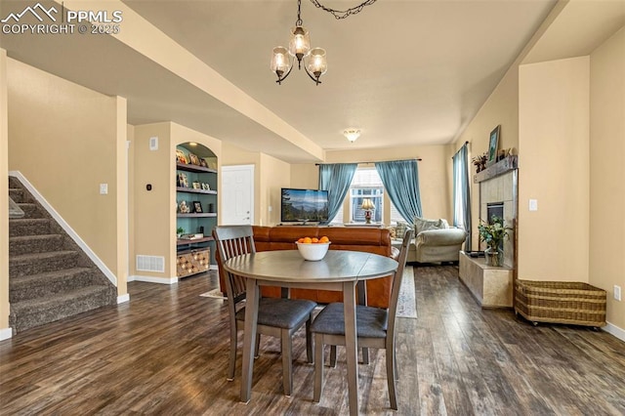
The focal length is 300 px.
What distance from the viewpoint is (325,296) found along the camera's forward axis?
3.22 m

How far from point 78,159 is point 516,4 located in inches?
185

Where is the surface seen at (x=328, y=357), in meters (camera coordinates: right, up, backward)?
(0.12, -1.11, -2.25)

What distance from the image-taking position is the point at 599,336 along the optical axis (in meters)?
2.58

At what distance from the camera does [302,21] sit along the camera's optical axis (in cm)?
253

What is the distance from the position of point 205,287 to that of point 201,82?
8.73 ft

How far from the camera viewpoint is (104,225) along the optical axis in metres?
3.60

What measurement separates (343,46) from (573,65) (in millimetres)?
2267

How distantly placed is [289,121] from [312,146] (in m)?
1.69

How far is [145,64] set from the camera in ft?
8.73

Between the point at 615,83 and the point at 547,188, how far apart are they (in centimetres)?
102

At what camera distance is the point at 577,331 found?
8.84ft

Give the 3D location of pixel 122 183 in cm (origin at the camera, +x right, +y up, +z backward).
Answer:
(-225, 30, -360)

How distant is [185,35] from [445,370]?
338 centimetres

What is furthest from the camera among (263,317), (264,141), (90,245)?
(264,141)

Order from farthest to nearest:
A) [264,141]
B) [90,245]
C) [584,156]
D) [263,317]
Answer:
[264,141] > [90,245] > [584,156] > [263,317]

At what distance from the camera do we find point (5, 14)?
213cm

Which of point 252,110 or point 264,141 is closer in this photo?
point 252,110

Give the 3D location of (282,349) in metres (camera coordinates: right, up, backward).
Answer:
(-0.17, -0.82, -1.76)

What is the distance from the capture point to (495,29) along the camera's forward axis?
2646mm

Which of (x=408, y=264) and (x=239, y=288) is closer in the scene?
(x=239, y=288)

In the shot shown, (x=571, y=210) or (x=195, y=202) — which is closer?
(x=571, y=210)

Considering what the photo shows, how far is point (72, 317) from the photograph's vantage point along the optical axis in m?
3.04
